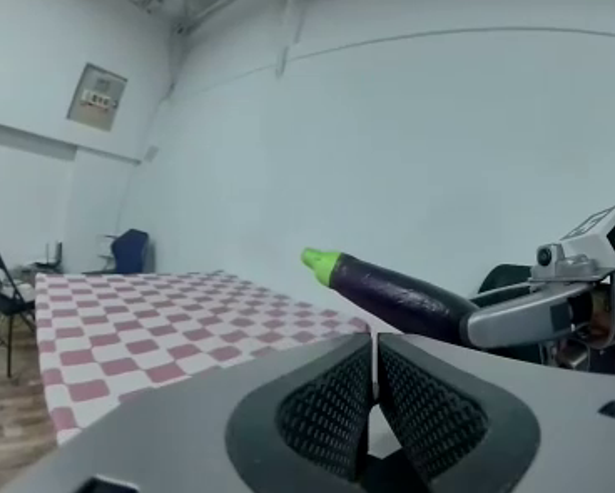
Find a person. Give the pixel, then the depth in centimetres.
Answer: I can't spot any person.
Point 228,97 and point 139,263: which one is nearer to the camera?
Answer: Point 228,97
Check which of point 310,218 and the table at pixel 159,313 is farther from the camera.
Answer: Point 310,218
